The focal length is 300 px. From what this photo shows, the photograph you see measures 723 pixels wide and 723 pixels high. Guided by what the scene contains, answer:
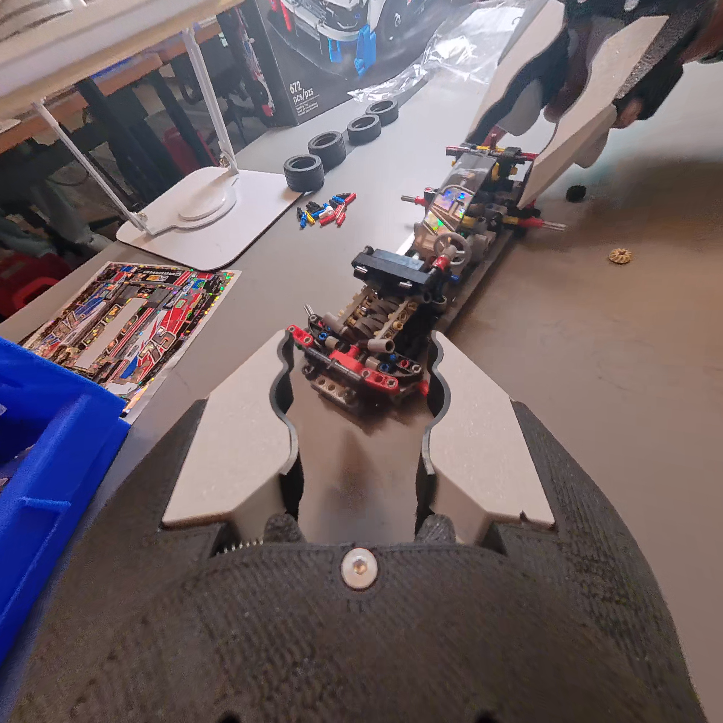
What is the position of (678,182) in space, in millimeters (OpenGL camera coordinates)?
(244, 138, -234)

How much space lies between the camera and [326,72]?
0.436m

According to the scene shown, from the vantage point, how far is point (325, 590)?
0.047m

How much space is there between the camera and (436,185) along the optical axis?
0.990ft

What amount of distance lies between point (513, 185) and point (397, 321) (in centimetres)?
15.0

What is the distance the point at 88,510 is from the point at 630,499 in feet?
0.996

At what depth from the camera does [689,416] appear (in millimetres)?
150

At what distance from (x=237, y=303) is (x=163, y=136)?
2105 millimetres

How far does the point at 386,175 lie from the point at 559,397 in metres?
0.289

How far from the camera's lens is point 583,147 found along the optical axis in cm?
19.1

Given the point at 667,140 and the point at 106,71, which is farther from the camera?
the point at 106,71

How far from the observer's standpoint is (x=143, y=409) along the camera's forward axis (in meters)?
0.229

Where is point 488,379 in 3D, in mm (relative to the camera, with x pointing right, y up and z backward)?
(42, -6, -101)

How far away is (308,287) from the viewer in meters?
0.263

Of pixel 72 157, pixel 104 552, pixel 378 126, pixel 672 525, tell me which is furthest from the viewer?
pixel 72 157

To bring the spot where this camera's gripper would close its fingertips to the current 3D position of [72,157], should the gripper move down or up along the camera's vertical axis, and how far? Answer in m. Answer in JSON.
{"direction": "up", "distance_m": 0.751}

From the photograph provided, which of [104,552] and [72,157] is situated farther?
[72,157]

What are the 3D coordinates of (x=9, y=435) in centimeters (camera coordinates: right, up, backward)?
(-26.6, -5.6, -23.0)

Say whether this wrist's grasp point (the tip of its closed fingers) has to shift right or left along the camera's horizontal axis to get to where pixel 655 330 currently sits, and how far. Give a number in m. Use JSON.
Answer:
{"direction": "right", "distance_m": 0.171}

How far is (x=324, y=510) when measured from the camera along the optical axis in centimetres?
16.4

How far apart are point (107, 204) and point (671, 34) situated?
314.0 centimetres

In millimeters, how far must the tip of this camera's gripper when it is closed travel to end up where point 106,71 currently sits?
1471

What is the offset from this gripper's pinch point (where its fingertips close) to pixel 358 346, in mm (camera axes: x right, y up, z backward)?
(-2, -5, -26)

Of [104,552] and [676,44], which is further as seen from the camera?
[676,44]

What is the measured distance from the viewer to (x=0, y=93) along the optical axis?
20.1 cm

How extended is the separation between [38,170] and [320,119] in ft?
4.364

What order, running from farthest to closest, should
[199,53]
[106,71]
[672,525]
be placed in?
[106,71]
[199,53]
[672,525]
